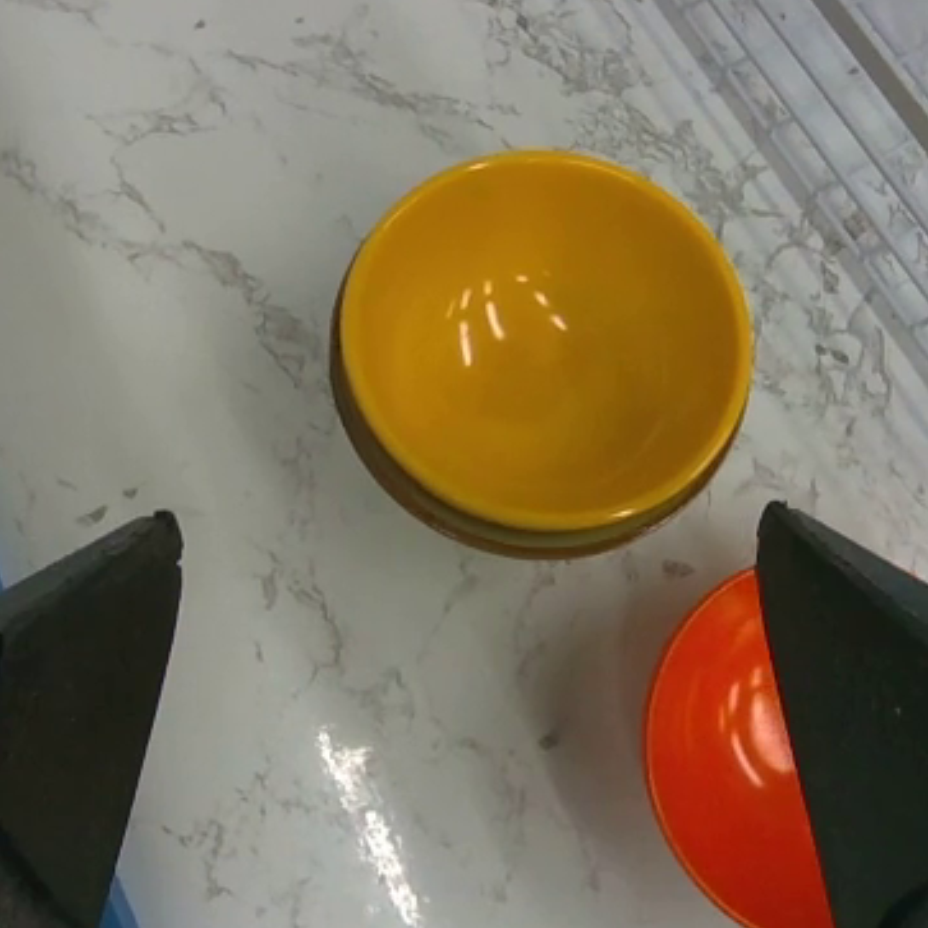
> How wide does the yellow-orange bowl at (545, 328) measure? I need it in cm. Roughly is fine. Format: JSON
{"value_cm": 11}
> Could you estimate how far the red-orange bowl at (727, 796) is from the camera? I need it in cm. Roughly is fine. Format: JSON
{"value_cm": 30}
